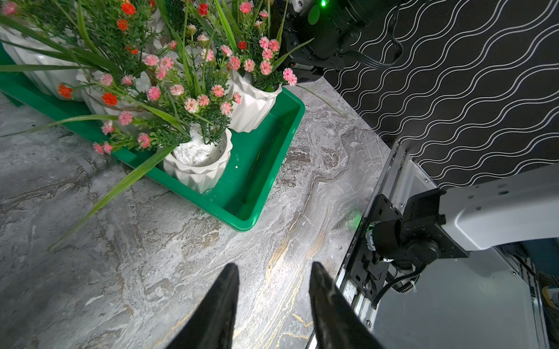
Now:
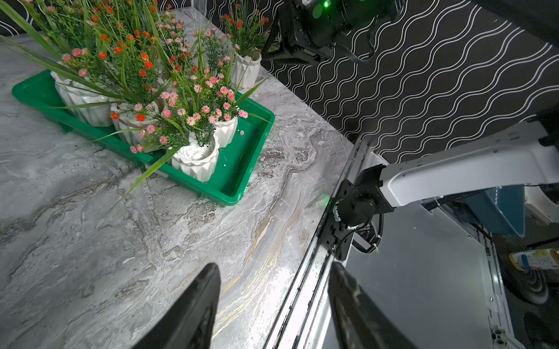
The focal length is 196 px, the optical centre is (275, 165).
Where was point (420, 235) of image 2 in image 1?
[461, 269]
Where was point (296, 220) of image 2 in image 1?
[321, 246]
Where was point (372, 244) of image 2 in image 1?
[409, 282]
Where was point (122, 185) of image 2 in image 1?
[95, 187]
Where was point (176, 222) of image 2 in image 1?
[166, 245]
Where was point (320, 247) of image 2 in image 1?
[349, 283]
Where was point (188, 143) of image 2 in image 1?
[188, 139]
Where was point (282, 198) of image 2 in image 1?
[305, 215]
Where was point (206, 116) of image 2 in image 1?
[218, 102]
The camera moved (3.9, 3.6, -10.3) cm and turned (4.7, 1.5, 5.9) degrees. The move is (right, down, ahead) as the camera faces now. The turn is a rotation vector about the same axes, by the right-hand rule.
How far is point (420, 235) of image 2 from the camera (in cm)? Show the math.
Same point in image 1: (461, 269)
Lens distortion: small, but non-square pixels can throw off triangulation
Depth by eye ~ 56.4 cm
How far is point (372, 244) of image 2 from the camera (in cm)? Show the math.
Same point in image 1: (409, 282)
Lens distortion: small, but non-square pixels can throw off triangulation
Depth by eye ~ 45.3 cm
